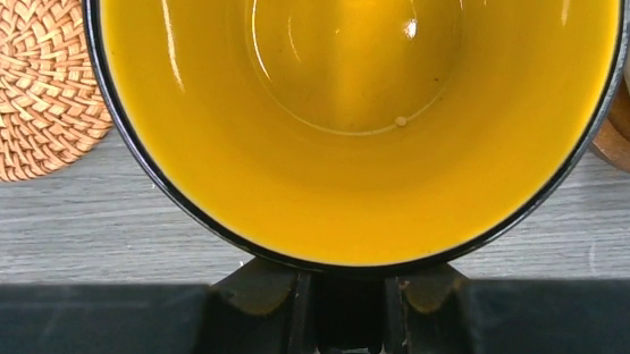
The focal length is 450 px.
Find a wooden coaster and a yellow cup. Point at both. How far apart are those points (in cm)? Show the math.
Wooden coaster: pixel (624, 142), depth ~ 16.3 cm
Yellow cup: pixel (359, 73), depth ~ 13.8 cm
Offset across the image ~ 10.0 cm
Depth offset = 16.3 - 13.8 = 2.5 cm
Distance = sqrt(offset across the image**2 + depth offset**2) = sqrt(10.0**2 + 2.5**2) = 10.3 cm
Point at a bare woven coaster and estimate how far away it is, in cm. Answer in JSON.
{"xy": [53, 116], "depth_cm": 16.1}
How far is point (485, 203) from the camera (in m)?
0.082
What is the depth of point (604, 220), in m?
0.180
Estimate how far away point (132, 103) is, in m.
0.078
